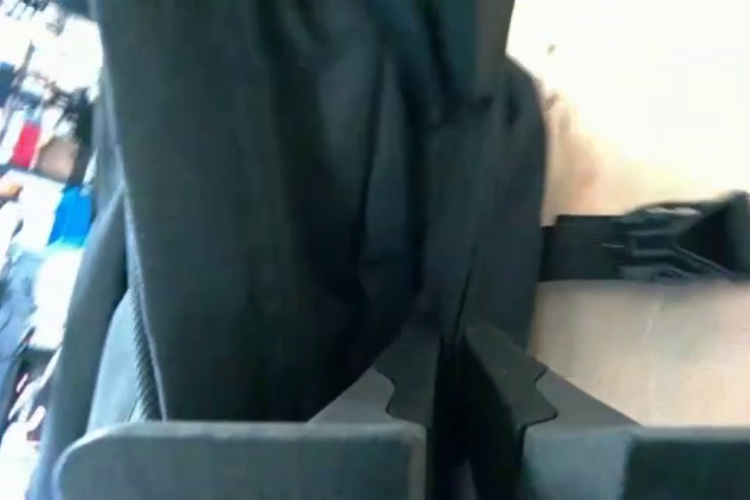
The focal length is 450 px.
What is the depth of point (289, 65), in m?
0.100
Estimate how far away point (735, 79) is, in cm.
14.2
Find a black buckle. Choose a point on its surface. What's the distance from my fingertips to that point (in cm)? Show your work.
Where the fingertips would meet: at (446, 332), depth ≈ 11.0 cm
Black buckle: at (665, 239), depth ≈ 13.0 cm
Forward = object depth - fingertip depth = 13.0 - 11.0 = 2.0 cm
Right of the fingertips ≈ 6.6 cm
Down from the fingertips ≈ -2.3 cm
Total distance = √(forward² + right² + down²) = √(2.0² + 6.6² + (-2.3)²) = 7.3 cm
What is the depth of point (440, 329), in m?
0.097
